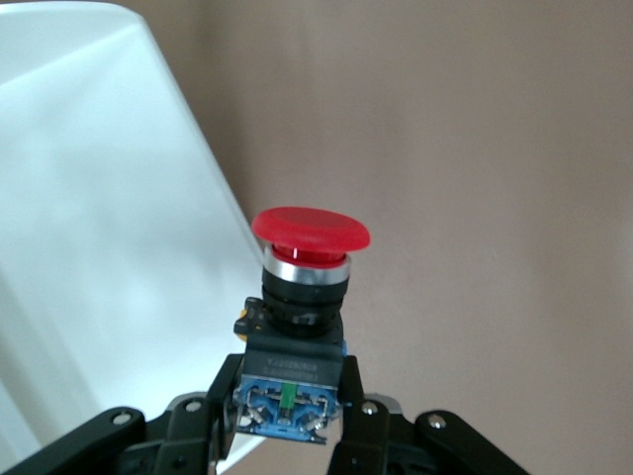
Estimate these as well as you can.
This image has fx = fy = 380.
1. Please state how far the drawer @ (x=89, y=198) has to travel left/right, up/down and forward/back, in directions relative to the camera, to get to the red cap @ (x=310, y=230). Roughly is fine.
Right by 0.16m, then down by 0.03m, then back by 0.15m
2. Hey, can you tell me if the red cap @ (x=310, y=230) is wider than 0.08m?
No
